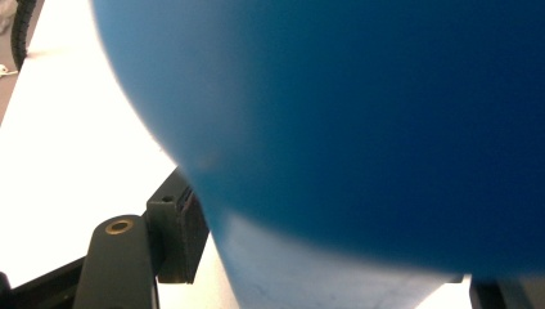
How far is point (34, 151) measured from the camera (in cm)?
21.0

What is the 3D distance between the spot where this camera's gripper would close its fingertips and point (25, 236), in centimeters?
17.5

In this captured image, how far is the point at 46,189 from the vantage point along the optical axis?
0.622ft

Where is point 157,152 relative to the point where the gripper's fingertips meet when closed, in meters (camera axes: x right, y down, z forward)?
(-0.095, -0.008, 0.097)

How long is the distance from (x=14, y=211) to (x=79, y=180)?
0.04 m

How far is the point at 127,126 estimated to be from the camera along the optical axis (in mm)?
225

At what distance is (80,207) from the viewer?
181mm

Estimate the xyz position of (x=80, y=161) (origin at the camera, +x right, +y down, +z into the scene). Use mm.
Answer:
(-141, 6, 204)

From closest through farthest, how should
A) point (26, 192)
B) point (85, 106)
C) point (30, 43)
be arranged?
point (26, 192)
point (85, 106)
point (30, 43)

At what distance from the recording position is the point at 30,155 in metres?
0.21

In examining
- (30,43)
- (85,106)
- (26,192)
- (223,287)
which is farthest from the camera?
(30,43)

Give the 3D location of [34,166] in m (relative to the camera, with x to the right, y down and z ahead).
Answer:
(-0.173, 0.009, 0.201)

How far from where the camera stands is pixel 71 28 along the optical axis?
32.3 centimetres

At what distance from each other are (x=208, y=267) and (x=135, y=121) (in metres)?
0.14

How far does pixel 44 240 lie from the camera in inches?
6.61

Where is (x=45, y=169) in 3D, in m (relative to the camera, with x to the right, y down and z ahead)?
(-0.163, 0.011, 0.200)

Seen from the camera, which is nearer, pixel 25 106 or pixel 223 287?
pixel 223 287

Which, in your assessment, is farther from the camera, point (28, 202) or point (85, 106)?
point (85, 106)

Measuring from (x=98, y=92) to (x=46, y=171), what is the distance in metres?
0.09

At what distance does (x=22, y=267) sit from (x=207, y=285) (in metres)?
0.11

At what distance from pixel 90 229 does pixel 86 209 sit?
1.6 centimetres

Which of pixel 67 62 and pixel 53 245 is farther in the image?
pixel 67 62

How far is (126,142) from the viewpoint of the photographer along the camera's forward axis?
0.22 m

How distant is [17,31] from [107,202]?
233mm

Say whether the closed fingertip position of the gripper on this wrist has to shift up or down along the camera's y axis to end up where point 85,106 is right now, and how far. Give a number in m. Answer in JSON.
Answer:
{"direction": "up", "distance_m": 0.048}

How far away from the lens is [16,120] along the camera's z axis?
0.23m
